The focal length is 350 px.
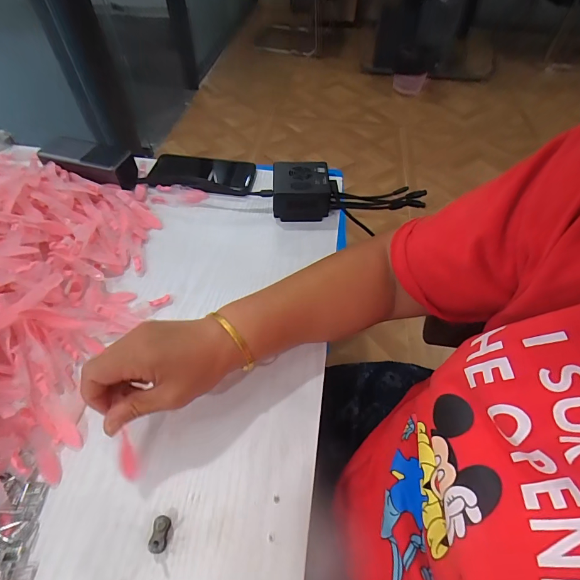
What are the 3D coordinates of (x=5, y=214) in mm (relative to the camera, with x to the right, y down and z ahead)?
(-342, -91, 423)

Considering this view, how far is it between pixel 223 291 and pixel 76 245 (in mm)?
179

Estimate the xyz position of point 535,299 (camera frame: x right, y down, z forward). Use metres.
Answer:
(0.168, 0.007, 0.241)

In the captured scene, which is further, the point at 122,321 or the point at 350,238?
the point at 350,238

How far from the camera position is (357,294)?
35.8 centimetres

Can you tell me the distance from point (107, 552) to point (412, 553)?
0.820 ft

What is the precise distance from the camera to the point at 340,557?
0.386 metres

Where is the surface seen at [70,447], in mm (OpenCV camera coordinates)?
(-197, 141, 315)

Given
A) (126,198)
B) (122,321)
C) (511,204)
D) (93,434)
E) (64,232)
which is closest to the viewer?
(511,204)

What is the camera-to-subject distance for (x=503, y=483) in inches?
9.01

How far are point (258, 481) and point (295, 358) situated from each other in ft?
0.390

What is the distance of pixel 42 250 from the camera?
44.3cm

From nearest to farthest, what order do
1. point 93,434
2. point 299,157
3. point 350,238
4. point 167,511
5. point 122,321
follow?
point 167,511 < point 93,434 < point 122,321 < point 350,238 < point 299,157

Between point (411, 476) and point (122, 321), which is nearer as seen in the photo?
point (411, 476)

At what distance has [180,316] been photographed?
1.351ft

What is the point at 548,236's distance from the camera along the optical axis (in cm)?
22.7

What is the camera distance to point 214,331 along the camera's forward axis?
30.6cm

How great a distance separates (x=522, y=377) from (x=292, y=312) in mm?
190

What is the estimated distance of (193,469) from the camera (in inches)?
12.00

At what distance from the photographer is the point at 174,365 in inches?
10.69

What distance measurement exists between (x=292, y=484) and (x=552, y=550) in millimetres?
177

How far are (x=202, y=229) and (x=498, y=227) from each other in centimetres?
36.3

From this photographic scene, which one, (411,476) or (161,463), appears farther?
(411,476)
